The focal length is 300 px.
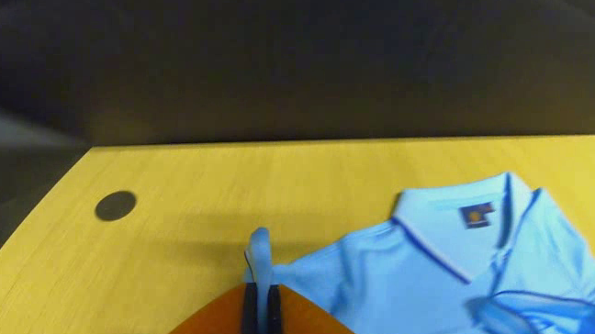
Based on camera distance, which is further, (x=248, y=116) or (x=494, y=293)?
(x=248, y=116)

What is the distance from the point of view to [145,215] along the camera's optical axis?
0.260 metres

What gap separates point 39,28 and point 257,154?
0.298m

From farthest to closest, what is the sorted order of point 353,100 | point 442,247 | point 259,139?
point 259,139 → point 353,100 → point 442,247

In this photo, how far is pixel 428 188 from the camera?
27.6 centimetres

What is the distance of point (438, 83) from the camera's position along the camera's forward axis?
0.271m

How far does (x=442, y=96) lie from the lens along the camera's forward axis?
287 mm

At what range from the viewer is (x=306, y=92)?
0.288 metres

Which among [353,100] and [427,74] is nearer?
[427,74]

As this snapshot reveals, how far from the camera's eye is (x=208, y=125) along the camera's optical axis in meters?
0.330

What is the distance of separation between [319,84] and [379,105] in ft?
0.237

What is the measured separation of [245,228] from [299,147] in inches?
5.47

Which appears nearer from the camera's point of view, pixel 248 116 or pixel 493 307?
pixel 493 307

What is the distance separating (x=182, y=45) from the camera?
0.230m

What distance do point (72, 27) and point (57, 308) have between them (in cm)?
29.0

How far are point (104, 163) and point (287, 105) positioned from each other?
0.260m

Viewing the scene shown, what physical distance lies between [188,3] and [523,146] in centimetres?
44.3

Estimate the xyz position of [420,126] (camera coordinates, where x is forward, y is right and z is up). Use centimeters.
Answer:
(33.1, 14.7, 5.3)

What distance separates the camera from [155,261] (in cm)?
21.3

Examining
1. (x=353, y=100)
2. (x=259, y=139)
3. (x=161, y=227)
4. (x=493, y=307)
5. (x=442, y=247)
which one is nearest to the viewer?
(x=493, y=307)

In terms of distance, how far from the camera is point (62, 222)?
24.5cm

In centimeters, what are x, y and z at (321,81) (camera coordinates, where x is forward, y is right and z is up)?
(27.5, 2.4, 9.3)

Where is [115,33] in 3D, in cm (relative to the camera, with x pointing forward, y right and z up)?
(20.6, -16.3, 13.7)
